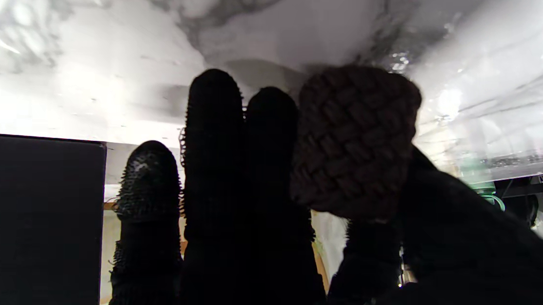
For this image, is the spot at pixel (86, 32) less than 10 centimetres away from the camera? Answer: yes
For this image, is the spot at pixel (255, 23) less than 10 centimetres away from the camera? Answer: yes
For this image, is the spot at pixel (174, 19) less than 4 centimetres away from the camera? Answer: no
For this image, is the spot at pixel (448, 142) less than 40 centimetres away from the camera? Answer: yes
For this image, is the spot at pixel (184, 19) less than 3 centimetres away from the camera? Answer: no
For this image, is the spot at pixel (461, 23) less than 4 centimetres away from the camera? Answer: no
